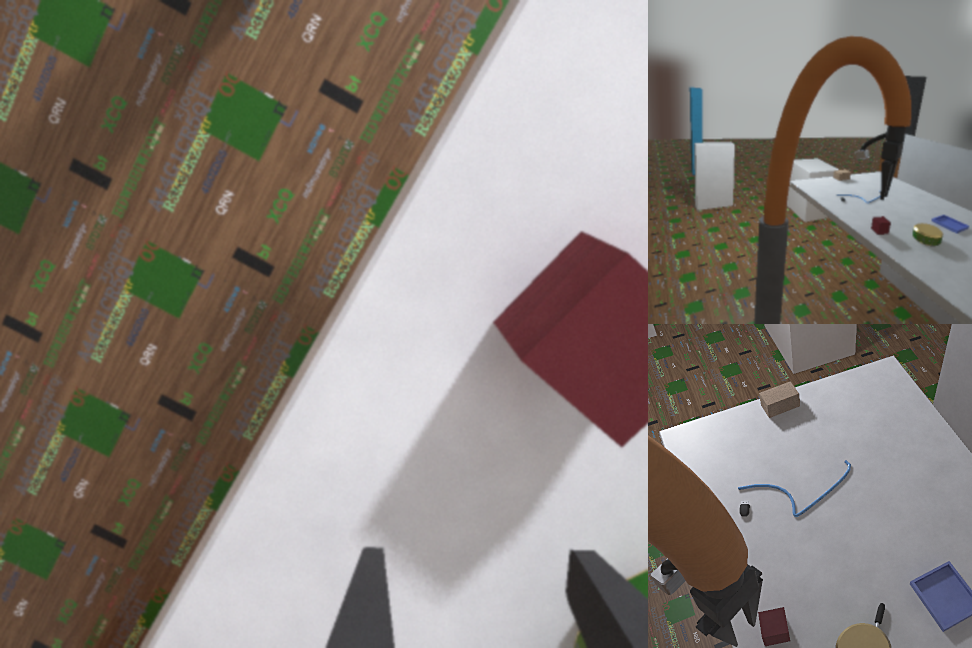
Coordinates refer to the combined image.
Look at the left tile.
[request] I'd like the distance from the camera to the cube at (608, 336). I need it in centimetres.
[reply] 20.2 cm
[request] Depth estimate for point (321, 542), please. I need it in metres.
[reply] 0.270 m
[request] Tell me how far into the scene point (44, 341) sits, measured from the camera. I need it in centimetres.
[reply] 100.8 cm
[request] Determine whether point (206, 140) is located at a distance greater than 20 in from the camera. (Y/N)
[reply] Y
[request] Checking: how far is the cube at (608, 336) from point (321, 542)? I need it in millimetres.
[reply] 132 mm
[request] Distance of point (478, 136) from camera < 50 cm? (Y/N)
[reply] Y
